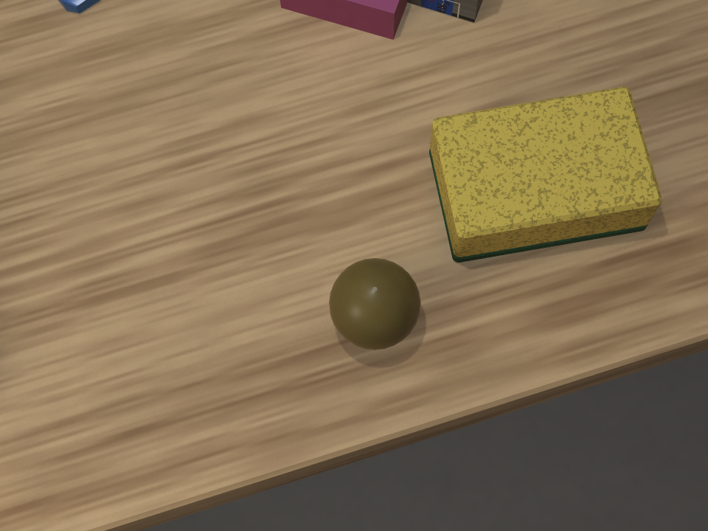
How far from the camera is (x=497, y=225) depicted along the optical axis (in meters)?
0.49

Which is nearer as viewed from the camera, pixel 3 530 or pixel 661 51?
pixel 3 530

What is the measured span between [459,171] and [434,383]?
9.4 cm

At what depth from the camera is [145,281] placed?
51.6cm

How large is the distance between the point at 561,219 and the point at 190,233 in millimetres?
170

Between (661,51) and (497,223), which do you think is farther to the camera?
(661,51)

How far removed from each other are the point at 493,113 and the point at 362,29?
9.3 cm

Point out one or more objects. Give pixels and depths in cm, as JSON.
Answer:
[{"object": "ball", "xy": [375, 304], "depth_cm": 47.0}]

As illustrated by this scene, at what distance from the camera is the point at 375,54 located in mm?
555

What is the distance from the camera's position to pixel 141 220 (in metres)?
0.53

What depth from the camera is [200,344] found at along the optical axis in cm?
50.6

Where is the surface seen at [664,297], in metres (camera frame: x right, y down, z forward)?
(0.141, 0.015, 0.510)

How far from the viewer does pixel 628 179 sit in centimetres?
49.4

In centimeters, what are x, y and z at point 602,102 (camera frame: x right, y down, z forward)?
(11.2, -7.3, 50.7)

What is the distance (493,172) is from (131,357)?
181 millimetres

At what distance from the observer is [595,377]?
1.661 ft

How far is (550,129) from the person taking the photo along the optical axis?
50.3 centimetres
